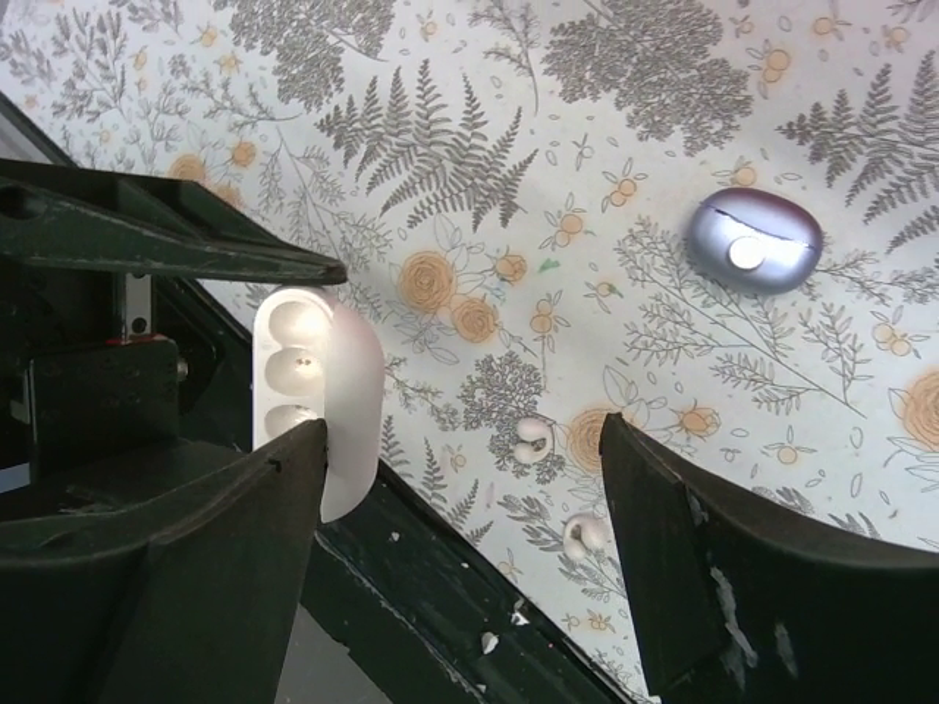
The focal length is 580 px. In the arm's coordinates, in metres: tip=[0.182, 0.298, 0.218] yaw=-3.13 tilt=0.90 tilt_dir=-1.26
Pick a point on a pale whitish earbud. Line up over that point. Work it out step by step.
Pale whitish earbud: pixel (584, 531)
Where the gripper would land: (593, 382)
Offset right in the image ≈ -0.003 m
Offset up in the image ≈ -0.086 m
Image right, in the arm's axes = (cos(yaw), sin(yaw)) = (cos(-3.13), sin(-3.13)) = (-1.000, -0.012)
Image up, in the arm's axes = (-sin(yaw), cos(yaw)) = (0.012, -1.000)
Move = offset right · image right + offset up · image up = -0.003 · (-1.000, -0.012) + (-0.086) · (0.012, -1.000) = (0.002, 0.086) m
Target = tip + move = (0.182, 0.298) + (0.002, 0.086) = (0.184, 0.384) m
Length of the move = √(0.002² + 0.086²) = 0.086 m
Lined up to begin with (within 0.02 m)? 0.086 ≥ 0.02, so no
